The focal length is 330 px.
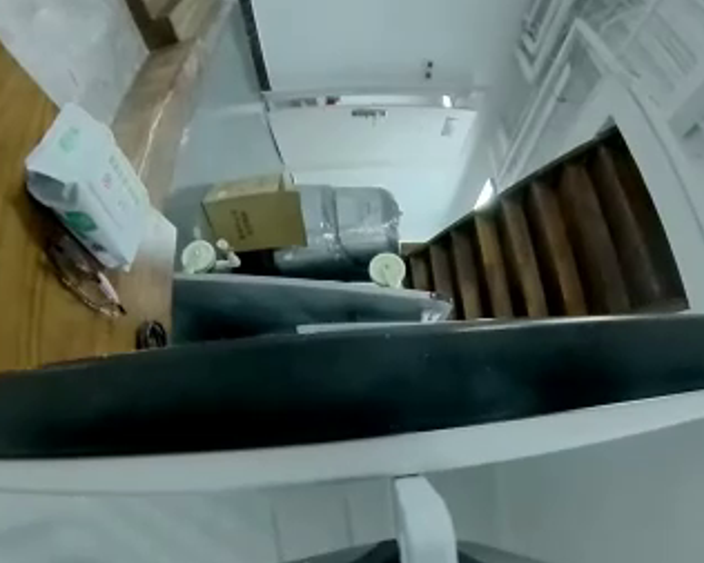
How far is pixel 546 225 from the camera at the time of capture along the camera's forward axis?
2.22 meters

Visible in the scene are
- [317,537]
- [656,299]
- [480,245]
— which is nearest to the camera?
[317,537]

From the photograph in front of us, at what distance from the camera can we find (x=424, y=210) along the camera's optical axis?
16.118 ft

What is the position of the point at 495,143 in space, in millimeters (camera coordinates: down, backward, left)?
(-1640, -3688, -1557)

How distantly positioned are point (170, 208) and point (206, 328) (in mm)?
563

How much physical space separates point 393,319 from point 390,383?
1.20 metres

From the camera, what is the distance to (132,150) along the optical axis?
1.36 m

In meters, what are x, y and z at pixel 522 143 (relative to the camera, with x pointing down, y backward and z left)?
(-1.362, -2.953, -1.513)

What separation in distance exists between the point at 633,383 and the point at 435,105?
3.80 metres

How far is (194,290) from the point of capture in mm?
1282

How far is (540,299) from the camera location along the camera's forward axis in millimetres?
2224

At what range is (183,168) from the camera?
65.02 inches

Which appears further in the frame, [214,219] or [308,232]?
[308,232]

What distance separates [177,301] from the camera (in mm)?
1378

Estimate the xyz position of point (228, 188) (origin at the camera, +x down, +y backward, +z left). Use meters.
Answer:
(-0.525, -1.891, 0.671)

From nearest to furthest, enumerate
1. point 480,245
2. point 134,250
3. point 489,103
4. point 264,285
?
point 134,250 → point 264,285 → point 480,245 → point 489,103

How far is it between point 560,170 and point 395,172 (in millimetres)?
2199

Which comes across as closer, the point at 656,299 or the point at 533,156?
the point at 656,299

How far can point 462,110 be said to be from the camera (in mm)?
3343

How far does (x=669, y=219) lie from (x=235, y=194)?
2.29m

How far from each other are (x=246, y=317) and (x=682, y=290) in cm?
229.7

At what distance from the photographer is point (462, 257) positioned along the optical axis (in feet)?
9.59

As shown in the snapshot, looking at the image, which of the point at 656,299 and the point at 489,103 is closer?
the point at 656,299
